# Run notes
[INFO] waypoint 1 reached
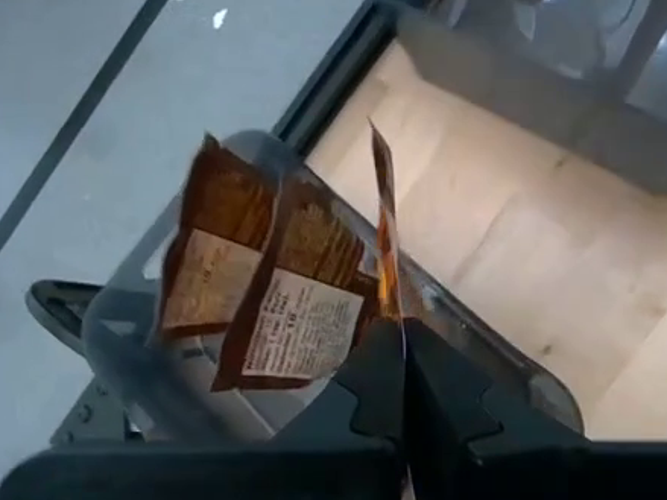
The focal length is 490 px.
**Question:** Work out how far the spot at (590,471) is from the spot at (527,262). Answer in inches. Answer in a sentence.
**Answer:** Taking depth into account, the spot at (590,471) and the spot at (527,262) are 9.3 inches apart.

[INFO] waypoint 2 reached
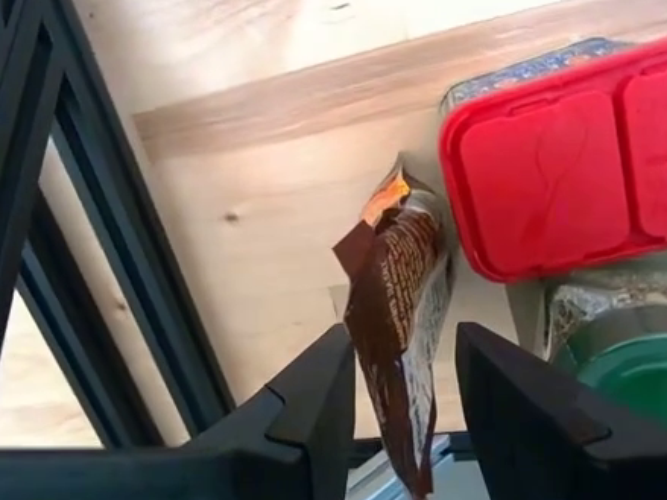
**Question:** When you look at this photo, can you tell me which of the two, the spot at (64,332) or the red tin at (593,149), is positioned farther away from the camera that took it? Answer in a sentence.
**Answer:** Seen from the camera, of the spot at (64,332) and the red tin at (593,149) the further one is the spot at (64,332).

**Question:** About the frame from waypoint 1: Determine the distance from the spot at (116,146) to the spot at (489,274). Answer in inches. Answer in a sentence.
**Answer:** From the spot at (116,146) to the spot at (489,274) it is 55.5 inches.

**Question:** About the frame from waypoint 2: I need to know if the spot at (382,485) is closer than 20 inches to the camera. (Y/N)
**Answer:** Y

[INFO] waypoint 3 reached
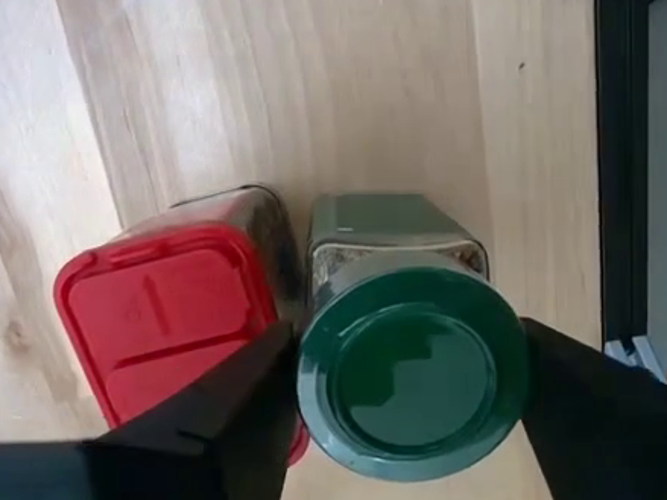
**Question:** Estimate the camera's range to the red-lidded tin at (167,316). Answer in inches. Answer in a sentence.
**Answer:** The estimated depth of the red-lidded tin at (167,316) from the camera is 4.4 inches.

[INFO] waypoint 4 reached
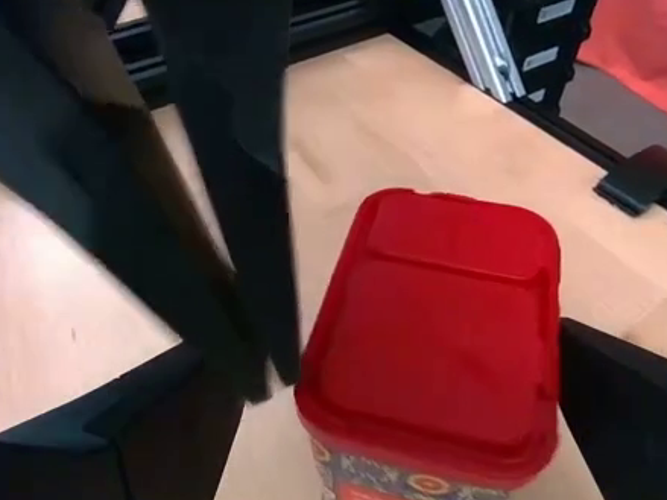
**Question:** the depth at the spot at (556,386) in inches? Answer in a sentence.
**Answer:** The picture puts the spot at (556,386) at a depth of 3.4 inches.

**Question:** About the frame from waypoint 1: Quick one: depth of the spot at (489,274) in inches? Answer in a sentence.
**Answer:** The camera is separated from the spot at (489,274) by 10.2 inches.

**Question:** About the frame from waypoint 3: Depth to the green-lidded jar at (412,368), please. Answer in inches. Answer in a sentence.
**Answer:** The green-lidded jar at (412,368) appears at a camera distance of 3.4 inches.

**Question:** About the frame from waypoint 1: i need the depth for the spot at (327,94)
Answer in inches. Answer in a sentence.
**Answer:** The spot at (327,94) lies at roughly 11.3 inches from the camera.

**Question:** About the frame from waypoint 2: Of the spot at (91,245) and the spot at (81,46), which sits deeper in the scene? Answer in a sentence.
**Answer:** Between the spot at (81,46) and the spot at (91,245), the one that lies farther from the camera is the spot at (91,245).

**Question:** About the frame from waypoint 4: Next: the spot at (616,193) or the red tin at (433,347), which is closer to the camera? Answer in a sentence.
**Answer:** The spot at (616,193) and the red tin at (433,347) differ in depth, and the closer of them is the red tin at (433,347).

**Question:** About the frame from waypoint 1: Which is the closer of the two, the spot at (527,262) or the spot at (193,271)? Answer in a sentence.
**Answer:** From the camera's viewpoint, the closer of the spot at (527,262) and the spot at (193,271) is the spot at (193,271).

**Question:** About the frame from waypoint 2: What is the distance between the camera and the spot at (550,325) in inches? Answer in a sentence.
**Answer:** The depth at the spot at (550,325) is 4.8 inches.

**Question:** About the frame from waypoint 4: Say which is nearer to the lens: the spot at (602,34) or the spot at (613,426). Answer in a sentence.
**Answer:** Between the spot at (613,426) and the spot at (602,34), the nearer to the camera turns out to be the spot at (613,426).

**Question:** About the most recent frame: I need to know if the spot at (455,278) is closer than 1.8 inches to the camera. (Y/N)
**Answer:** N

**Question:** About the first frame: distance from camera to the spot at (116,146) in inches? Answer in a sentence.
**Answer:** The camera sees the spot at (116,146) at a depth of 56.7 inches.

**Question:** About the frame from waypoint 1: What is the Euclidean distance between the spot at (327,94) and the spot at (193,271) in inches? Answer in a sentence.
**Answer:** From the spot at (327,94) to the spot at (193,271) it is 5.9 inches.

